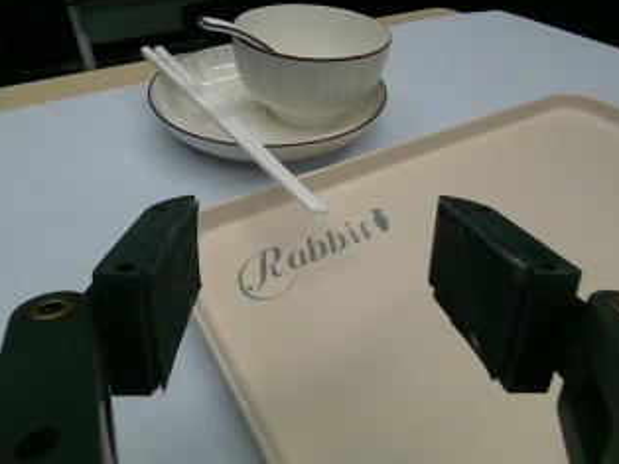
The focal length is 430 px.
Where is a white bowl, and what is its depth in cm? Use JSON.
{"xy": [312, 79], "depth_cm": 27.4}
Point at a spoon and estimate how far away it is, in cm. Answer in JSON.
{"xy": [217, 24], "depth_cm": 25.8}
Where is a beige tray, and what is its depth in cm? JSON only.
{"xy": [363, 387], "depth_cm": 18.3}
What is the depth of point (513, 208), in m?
0.27
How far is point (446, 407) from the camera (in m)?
0.18
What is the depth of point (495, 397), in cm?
18.1
